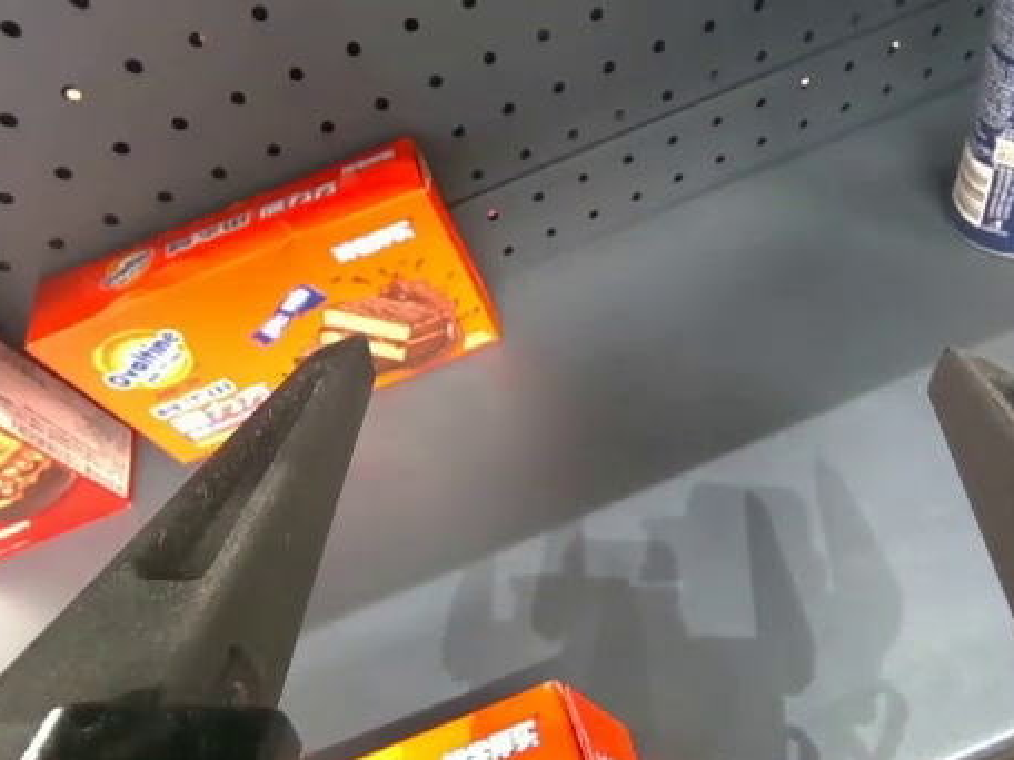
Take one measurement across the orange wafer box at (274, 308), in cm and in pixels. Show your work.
Real size ≈ 17.9 cm
Opposite edges: (78, 385), (457, 237)
Size in pixels = √((457 - 78)² + (385 - 237)²) = 407 px
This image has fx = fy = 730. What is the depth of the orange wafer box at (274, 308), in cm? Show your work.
Depth = focal length × real size / size in pixels = 730 × 17.9 / 407 = 32.1 cm
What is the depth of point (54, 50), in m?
0.270
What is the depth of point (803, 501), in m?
0.296
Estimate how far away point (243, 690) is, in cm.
8.0
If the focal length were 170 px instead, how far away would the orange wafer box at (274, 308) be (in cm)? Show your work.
Depth = focal length × real size / size in pixels = 170 × 17.9 / 407 = 7.5 cm
